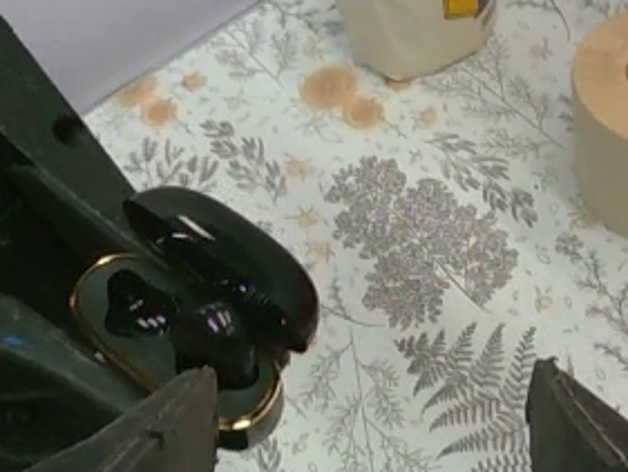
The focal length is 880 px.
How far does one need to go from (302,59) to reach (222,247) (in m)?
0.548

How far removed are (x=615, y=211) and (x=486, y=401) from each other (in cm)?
14.4

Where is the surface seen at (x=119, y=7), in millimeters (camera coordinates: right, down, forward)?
(-164, -193, 768)

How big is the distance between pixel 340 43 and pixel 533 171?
7.97 inches

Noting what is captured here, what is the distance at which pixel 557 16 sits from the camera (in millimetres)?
669

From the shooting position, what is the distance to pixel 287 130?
2.242 feet

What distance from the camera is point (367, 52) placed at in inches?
26.42

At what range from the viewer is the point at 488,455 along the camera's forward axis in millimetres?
511

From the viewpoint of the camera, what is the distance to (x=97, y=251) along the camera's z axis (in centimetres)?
23.5

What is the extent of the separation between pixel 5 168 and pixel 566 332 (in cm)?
38.8

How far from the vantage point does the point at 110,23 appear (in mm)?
774

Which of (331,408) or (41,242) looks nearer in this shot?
(41,242)

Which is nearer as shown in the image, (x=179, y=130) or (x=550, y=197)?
(x=550, y=197)

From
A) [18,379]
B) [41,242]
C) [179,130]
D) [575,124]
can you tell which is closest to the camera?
[18,379]

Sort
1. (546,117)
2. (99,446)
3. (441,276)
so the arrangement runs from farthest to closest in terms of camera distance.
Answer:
1. (546,117)
2. (441,276)
3. (99,446)

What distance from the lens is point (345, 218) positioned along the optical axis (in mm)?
626

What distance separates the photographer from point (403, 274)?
0.590 meters

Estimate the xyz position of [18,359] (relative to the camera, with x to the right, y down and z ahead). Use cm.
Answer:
(-6.7, 2.8, 20.4)

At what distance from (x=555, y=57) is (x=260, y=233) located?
514 mm

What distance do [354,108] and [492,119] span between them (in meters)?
0.108

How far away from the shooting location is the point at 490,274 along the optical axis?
0.572 m

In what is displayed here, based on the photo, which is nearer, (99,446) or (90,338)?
(99,446)

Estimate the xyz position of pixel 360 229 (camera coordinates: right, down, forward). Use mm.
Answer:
(34, -4, 618)
